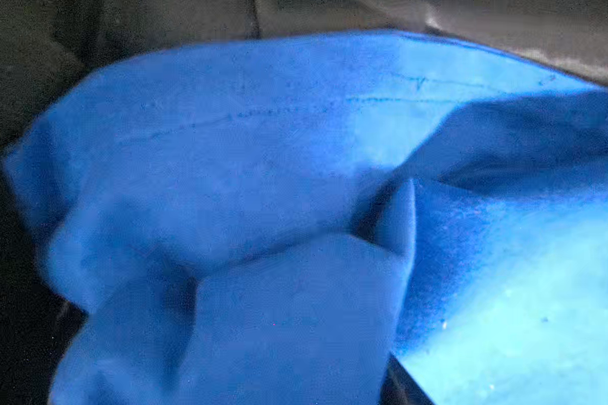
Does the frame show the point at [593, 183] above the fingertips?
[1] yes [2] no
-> [1] yes
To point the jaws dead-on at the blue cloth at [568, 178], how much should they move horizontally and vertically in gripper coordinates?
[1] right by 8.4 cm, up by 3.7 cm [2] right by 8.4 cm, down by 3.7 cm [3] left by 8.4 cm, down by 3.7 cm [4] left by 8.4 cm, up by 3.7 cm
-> [1] right by 8.4 cm, up by 3.7 cm
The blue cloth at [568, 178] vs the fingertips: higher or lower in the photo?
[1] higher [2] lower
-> [1] higher
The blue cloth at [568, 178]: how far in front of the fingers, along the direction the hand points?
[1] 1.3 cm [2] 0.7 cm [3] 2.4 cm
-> [3] 2.4 cm
